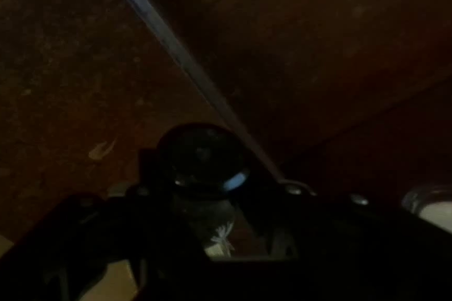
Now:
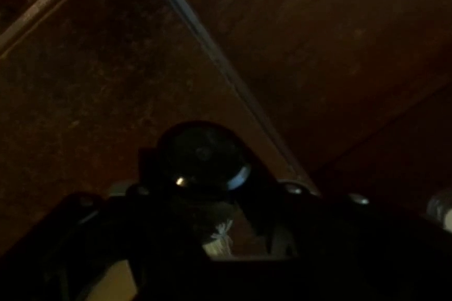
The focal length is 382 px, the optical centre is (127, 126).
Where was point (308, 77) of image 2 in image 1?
[300, 55]
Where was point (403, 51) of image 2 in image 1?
[410, 33]
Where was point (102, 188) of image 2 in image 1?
[59, 152]
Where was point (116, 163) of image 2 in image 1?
[70, 131]
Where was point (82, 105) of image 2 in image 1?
[32, 75]
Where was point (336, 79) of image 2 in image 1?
[331, 58]
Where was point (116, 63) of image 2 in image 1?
[61, 37]
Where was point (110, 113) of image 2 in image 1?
[60, 84]
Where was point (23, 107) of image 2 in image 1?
out of view
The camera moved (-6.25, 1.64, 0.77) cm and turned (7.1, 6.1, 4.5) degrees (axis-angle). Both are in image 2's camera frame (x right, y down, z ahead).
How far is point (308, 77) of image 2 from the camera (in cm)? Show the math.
In image 1: (300, 55)
Lens distortion: small
Corrected for the turn = (300, 55) rotated by (-7.1, -6.1, -4.5) degrees = (247, 94)
Shift in x = 247 − 308 = -61 px
Pixels from centre = 247 − 127 = 120 px
Depth = (focal length × move right − pixels from centre × move ahead) ÷ shift = (382 × (-6.25) − 120 × 0.77) ÷ (-61) = (-2387.5 − 92.4) ÷ (-61) = -2479.9 ÷ (-61) = 40.7 cm
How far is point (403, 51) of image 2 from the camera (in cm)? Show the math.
In image 1: (410, 33)
Lens distortion: small
Corrected for the turn = (410, 33) rotated by (-7.1, -6.1, -4.5) degrees = (340, 68)
Shift in x = 340 − 403 = -63 px
Pixels from centre = 340 − 127 = 213 px
Depth = (focal length × move right − pixels from centre × move ahead) ÷ shift = (382 × (-6.25) − 213 × 0.77) ÷ (-63) = (-2387.5 − 164.01) ÷ (-63) = -2551.51 ÷ (-63) = 40.5 cm
